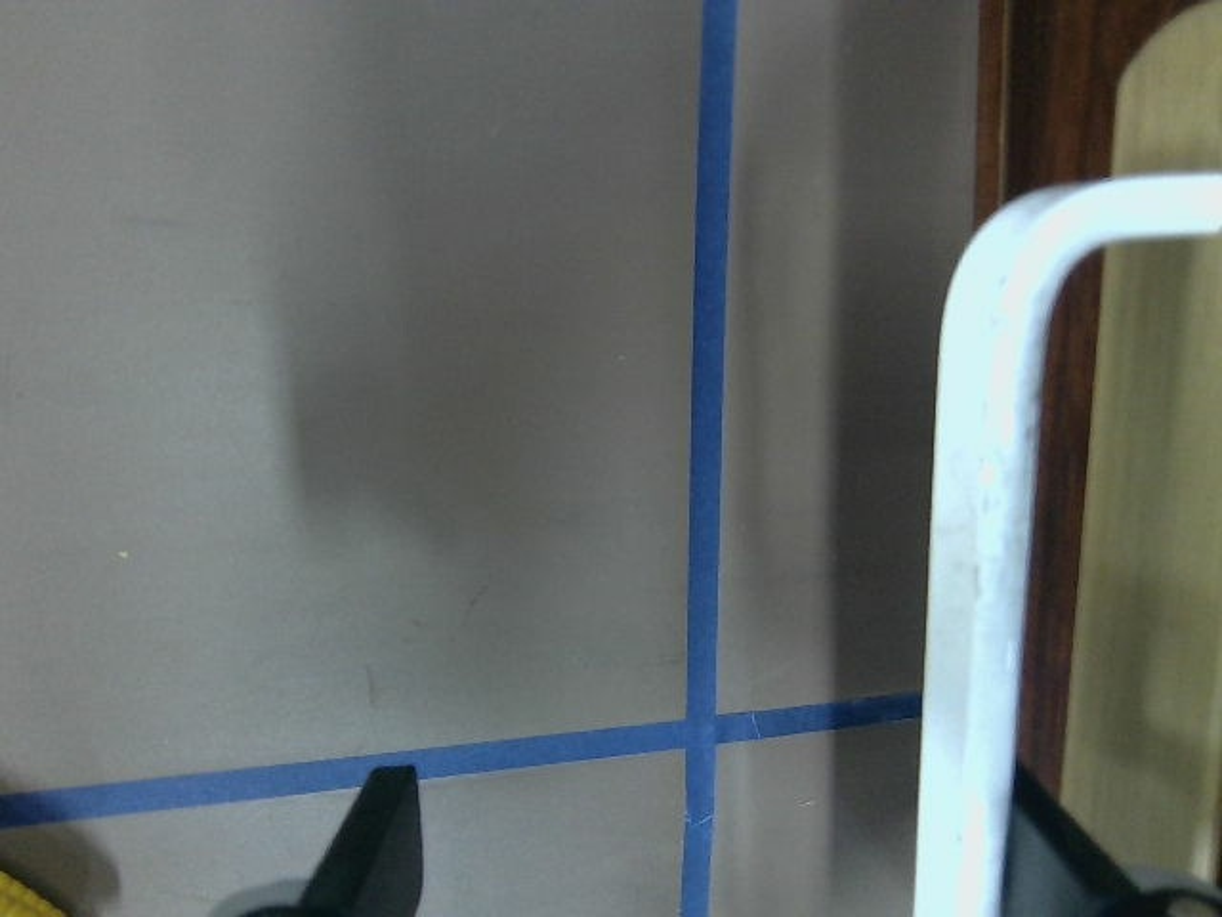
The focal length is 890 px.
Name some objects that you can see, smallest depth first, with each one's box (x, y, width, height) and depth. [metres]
1. white curved plastic handle: [915, 174, 307, 743]; 0.131 m
2. yellow textured object: [1062, 0, 160, 881]; 0.174 m

